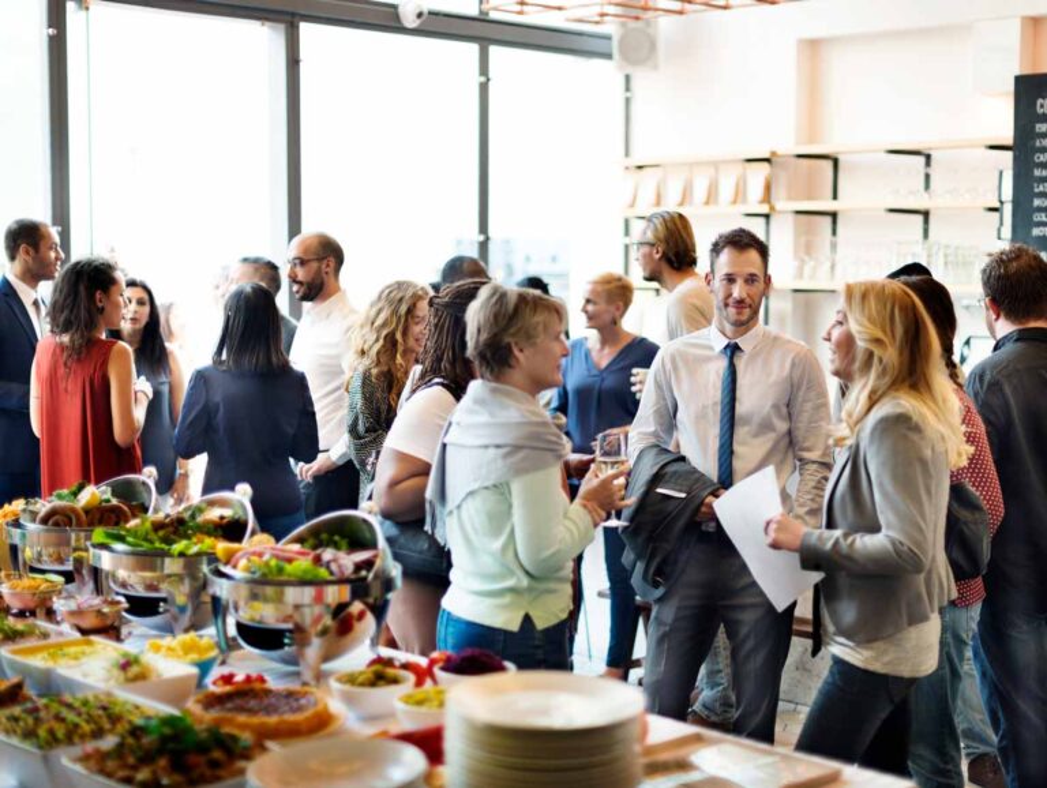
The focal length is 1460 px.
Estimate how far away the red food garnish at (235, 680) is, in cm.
249.8
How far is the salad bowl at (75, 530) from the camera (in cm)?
326.4
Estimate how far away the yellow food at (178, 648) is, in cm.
268.4
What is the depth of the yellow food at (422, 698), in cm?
231.6
